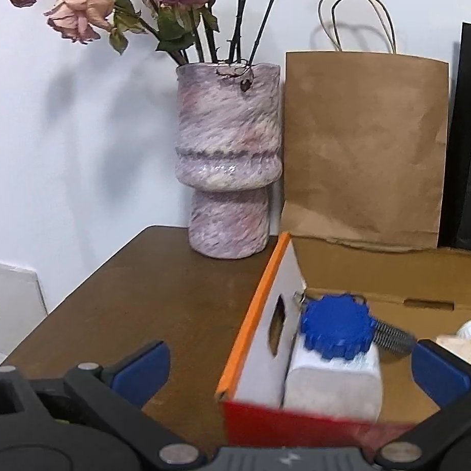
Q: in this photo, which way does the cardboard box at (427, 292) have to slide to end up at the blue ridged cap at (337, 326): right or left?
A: left
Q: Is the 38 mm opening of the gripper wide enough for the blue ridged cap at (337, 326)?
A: no
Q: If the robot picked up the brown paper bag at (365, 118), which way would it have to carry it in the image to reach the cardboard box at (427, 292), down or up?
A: down
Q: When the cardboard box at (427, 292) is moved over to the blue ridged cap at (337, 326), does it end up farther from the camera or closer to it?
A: closer
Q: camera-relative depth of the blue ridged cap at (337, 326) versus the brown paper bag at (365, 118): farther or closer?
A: closer
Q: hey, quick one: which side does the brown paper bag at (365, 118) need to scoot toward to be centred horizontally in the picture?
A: left
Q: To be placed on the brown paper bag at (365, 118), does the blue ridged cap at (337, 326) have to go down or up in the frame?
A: up
